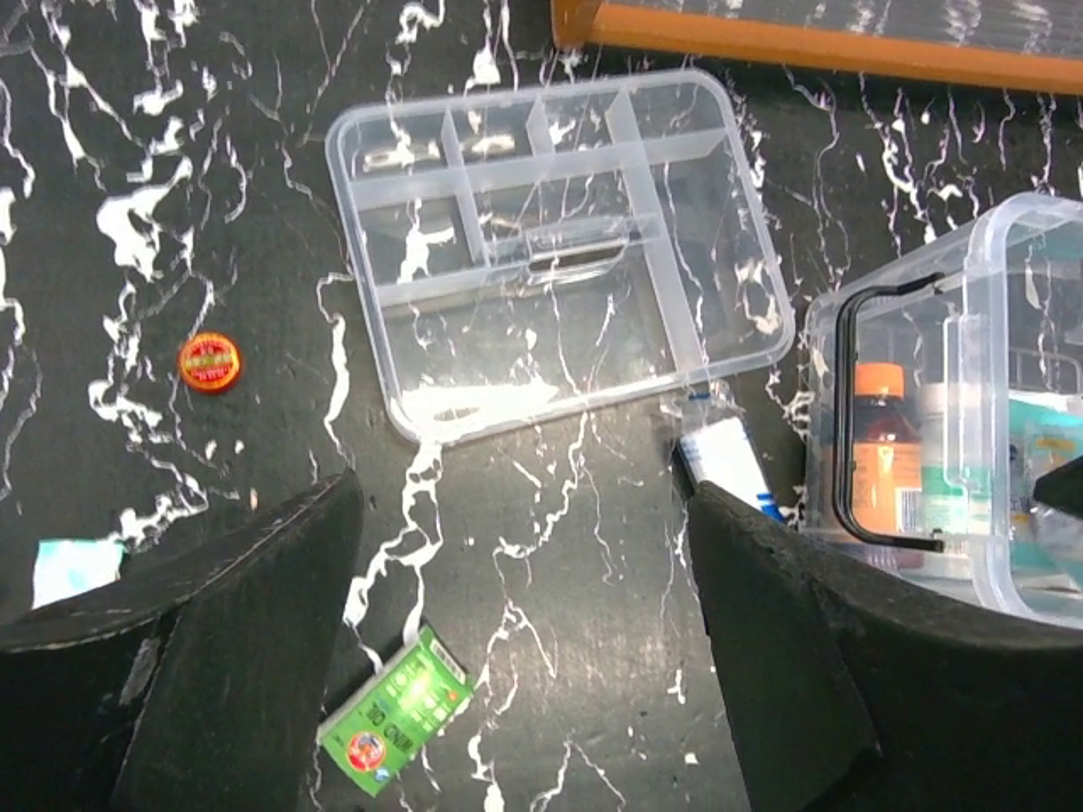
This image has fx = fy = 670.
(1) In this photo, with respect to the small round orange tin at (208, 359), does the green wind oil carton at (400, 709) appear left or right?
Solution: right
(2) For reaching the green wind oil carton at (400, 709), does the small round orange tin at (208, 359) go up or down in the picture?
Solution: down
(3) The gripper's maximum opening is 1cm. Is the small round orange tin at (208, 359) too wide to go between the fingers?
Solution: yes
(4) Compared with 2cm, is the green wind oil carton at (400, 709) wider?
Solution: yes
